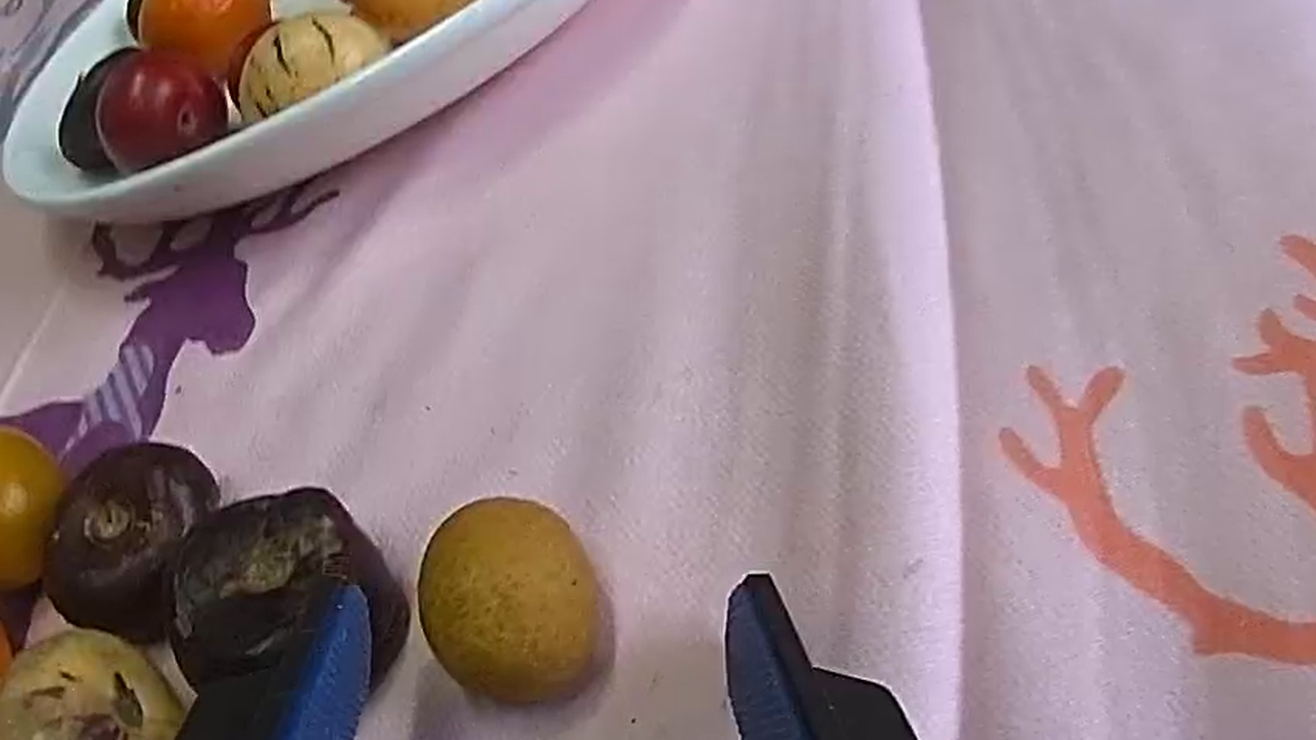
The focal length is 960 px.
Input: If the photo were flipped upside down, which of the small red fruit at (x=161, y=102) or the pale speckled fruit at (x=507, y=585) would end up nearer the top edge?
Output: the pale speckled fruit
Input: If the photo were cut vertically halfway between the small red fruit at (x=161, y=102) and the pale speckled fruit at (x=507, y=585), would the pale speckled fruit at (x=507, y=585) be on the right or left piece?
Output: right
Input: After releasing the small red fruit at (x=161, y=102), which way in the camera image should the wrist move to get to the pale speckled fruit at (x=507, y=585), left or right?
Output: right
